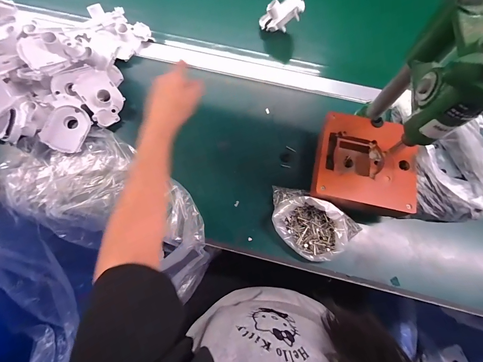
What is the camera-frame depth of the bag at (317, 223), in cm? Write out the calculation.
Edge pixels: (272, 187), (346, 244)
True span parallel to the image plane ≈ 15.7 cm
Span in pixels = √((346 − 272)² + (244 − 187)²) = 93 px
Focal length ≈ 260 px
Distance = focal length × true span / span in pixels = 260 × 15.7 / 93 = 43.9 cm
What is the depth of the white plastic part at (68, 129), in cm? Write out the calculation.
Edge pixels: (76, 107), (55, 150)
True span parallel to the image plane ≈ 9.1 cm
Span in pixels = √((76 − 55)² + (150 − 107)²) = 48 px
Distance = focal length × true span / span in pixels = 260 × 9.1 / 48 = 49.3 cm
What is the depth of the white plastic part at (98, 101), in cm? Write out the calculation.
Edge pixels: (82, 72), (118, 121)
True span parallel to the image plane ≈ 11.9 cm
Span in pixels = √((118 − 82)² + (121 − 72)²) = 61 px
Distance = focal length × true span / span in pixels = 260 × 11.9 / 61 = 50.7 cm
